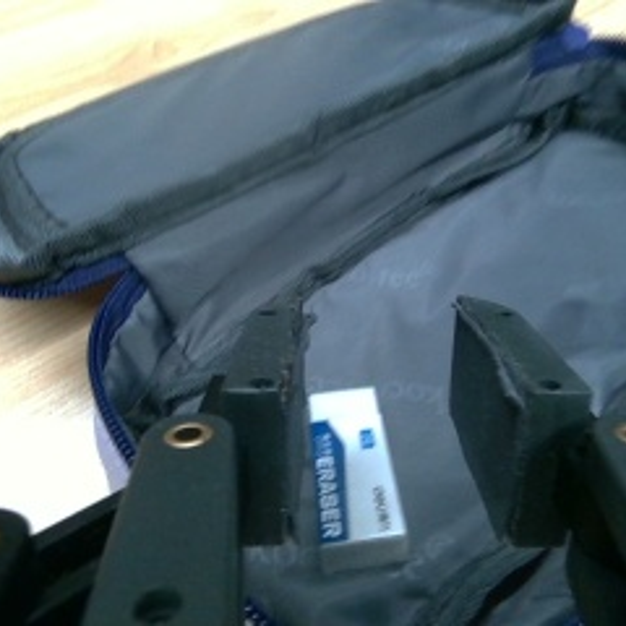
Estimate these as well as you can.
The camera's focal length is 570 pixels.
<question>What's the actual width across the eraser? I need it in centimeters. Digits only.</question>
<answer>1.9</answer>
<question>distance from camera to the eraser? I need it in centimeters. Digits only.</question>
<answer>13.4</answer>
